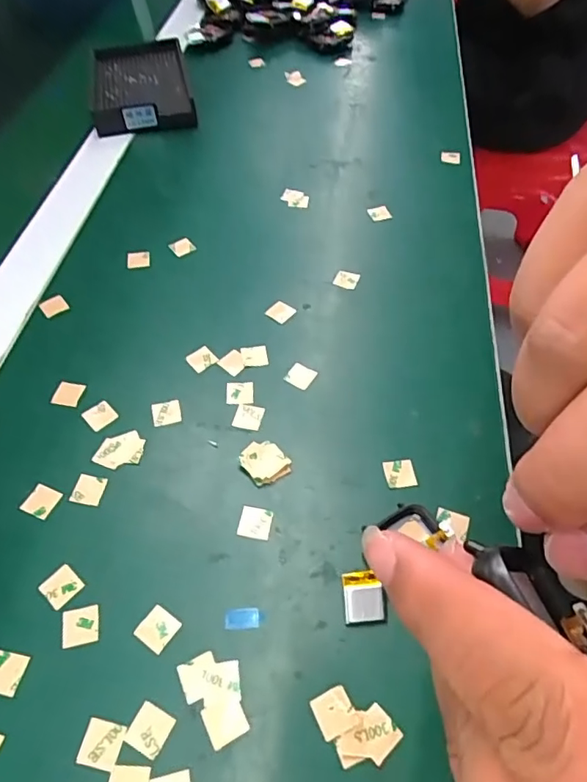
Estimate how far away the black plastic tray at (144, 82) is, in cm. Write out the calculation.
Edges: (92, 99), (193, 99)
Real span ≈ 9.8 cm
Span in pixels = 193 - 92 = 101 px
Focal length ≈ 530 px
Distance from the camera = focal length * real span / span in pixels = 530 * 9.8 / 101 = 51.4 cm
